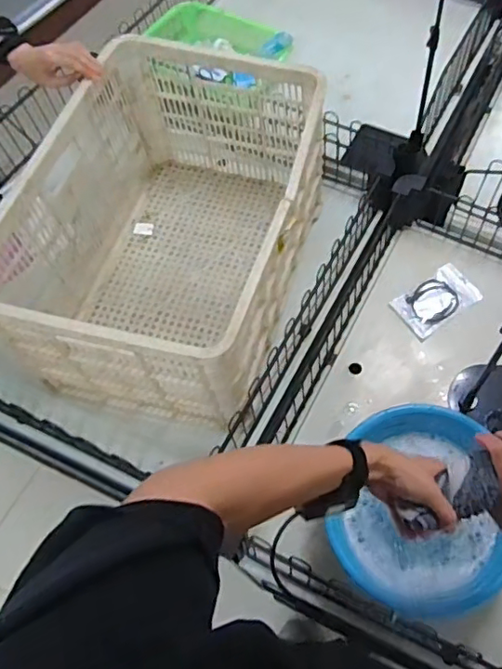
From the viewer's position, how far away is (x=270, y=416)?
1040 millimetres

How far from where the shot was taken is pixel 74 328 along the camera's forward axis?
81.8cm

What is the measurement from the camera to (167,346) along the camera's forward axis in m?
0.794

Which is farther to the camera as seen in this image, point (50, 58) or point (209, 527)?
point (50, 58)

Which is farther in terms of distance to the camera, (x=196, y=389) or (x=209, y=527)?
(x=196, y=389)

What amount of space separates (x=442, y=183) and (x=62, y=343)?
2.598 feet

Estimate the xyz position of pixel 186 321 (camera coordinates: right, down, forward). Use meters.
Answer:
(-0.120, -0.026, 1.162)

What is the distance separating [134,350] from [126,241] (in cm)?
50.6

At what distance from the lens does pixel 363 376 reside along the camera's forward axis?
1071 millimetres

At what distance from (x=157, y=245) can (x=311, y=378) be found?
0.471 m

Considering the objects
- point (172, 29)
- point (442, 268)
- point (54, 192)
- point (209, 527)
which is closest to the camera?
point (209, 527)

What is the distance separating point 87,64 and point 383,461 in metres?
0.879

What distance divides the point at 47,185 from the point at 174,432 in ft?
1.554

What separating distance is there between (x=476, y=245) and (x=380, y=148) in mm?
301

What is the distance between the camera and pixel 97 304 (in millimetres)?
1196

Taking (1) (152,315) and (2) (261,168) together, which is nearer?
(1) (152,315)

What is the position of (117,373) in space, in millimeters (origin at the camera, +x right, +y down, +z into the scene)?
(-203, 60, 947)

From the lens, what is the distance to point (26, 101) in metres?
1.353

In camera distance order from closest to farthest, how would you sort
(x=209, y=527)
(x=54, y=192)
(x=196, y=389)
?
(x=209, y=527)
(x=196, y=389)
(x=54, y=192)

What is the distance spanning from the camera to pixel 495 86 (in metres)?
1.397

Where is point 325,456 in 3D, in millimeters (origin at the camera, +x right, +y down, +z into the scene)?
(76, 121, 558)

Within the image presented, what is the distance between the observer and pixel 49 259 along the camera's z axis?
1058 millimetres

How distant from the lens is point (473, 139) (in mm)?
1403
